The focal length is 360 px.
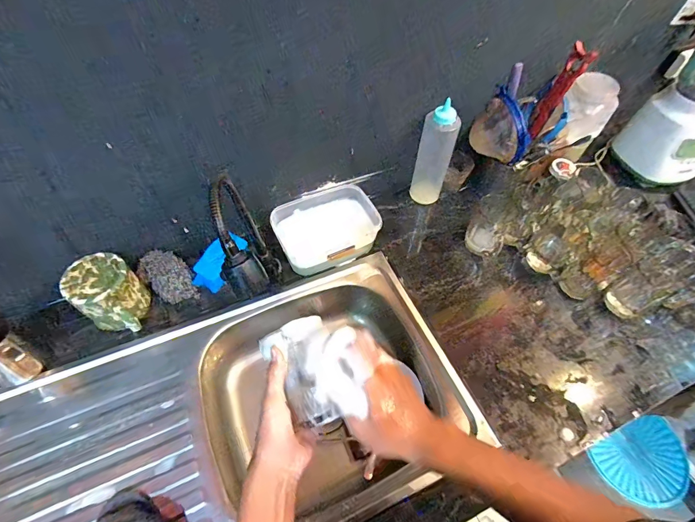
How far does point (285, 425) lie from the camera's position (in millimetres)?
387

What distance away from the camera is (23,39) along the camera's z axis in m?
0.519

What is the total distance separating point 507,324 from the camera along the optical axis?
0.681 meters

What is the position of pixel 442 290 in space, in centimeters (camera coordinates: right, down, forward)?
(19.0, 5.8, 72.6)

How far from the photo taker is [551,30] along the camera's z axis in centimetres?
66.4

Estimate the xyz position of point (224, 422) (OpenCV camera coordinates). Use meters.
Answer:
(-0.216, 0.283, 0.638)

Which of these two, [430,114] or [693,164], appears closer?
[430,114]

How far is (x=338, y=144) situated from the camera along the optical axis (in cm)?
73.0

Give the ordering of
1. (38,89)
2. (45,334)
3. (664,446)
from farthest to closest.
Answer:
(664,446)
(45,334)
(38,89)

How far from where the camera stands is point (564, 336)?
668 millimetres

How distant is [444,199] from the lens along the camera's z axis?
2.959 ft

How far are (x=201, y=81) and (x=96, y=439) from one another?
1.928ft

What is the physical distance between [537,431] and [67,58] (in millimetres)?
921

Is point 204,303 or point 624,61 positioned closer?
point 204,303

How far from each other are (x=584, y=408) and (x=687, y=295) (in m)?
0.315

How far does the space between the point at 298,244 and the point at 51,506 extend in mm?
521

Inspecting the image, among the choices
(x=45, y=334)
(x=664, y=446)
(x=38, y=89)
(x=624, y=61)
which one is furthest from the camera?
(x=664, y=446)

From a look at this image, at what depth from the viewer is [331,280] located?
747mm

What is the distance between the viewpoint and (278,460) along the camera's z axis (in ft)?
1.225

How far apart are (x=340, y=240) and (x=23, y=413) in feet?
2.023

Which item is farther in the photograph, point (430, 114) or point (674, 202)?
point (674, 202)

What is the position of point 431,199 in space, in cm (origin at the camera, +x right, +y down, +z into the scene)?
(18.9, -14.0, 82.5)

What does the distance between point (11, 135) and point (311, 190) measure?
0.483 m
